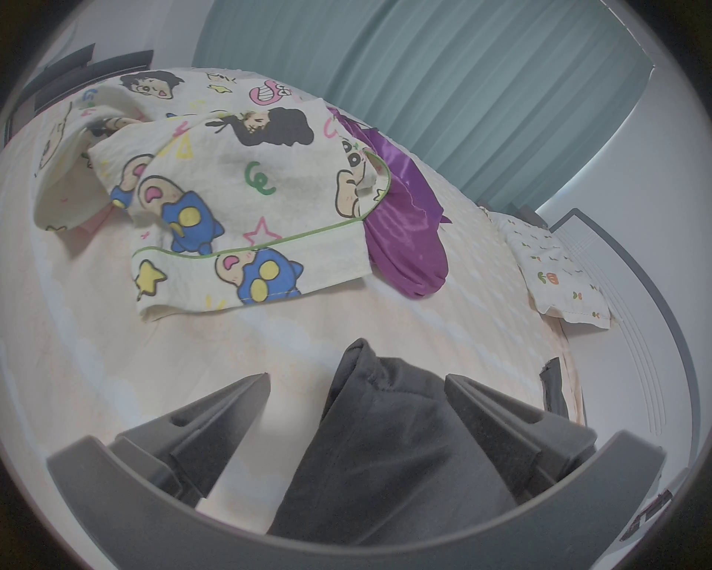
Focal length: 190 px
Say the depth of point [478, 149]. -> About 93.3 centimetres.
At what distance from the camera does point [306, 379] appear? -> About 9.6 centimetres.
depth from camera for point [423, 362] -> About 14.0 centimetres.
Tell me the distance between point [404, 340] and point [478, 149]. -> About 141.6 centimetres.
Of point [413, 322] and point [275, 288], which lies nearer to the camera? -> Point [275, 288].
